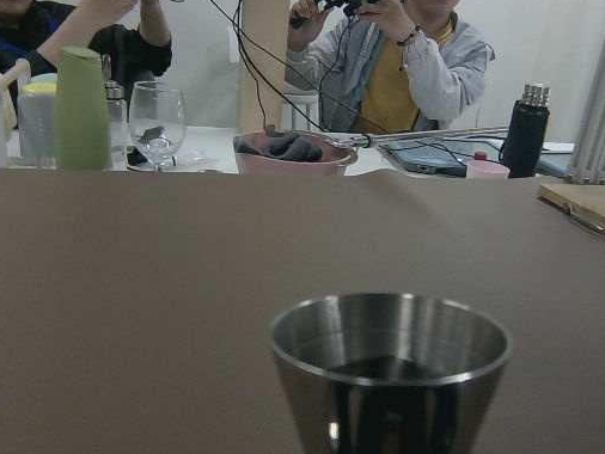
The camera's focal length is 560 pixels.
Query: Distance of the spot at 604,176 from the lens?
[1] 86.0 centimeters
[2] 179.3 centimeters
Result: 1
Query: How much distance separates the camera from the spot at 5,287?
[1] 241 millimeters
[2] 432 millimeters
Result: 2
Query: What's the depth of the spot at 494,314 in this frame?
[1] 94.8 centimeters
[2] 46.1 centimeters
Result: 2
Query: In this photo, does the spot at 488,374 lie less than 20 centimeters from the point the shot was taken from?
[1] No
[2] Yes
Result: 2
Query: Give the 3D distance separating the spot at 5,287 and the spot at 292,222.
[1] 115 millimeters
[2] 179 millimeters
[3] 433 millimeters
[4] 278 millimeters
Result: 4
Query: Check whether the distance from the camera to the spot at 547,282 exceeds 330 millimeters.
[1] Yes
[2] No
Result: 1
